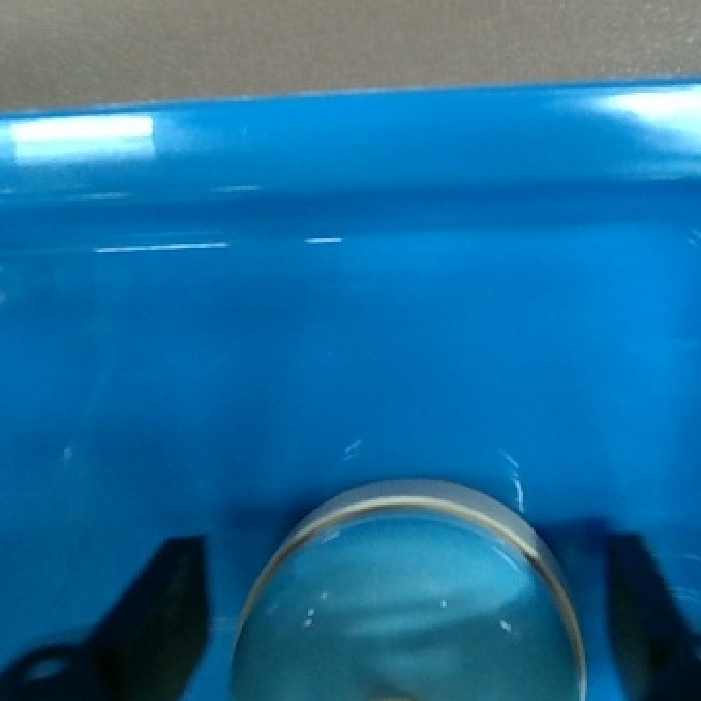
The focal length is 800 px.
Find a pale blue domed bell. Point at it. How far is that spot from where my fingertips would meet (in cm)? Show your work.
Where the fingertips would meet: pixel (405, 559), depth ≈ 16.4 cm
Pale blue domed bell: pixel (408, 604), depth ≈ 12.2 cm
Forward = object depth - fingertip depth = 12.2 - 16.4 = -4.2 cm
Right of the fingertips ≈ 0.3 cm
Down from the fingertips ≈ -0.8 cm
Distance = √(forward² + right² + down²) = √((-4.2)² + 0.3² + (-0.8)²) = 4.3 cm
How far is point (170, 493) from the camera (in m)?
0.16
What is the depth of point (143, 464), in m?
0.16
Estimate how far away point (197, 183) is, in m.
0.11
